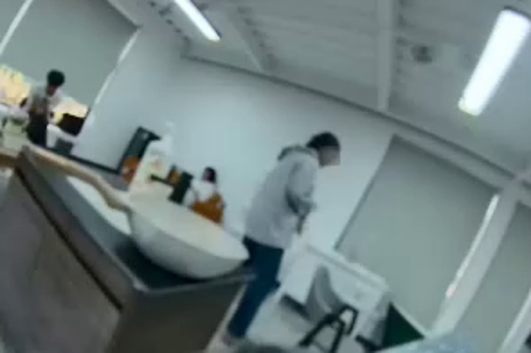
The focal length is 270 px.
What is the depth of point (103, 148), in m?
4.185
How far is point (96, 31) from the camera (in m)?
3.193
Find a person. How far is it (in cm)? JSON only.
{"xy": [278, 220], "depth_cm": 169.9}
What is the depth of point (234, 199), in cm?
375.7
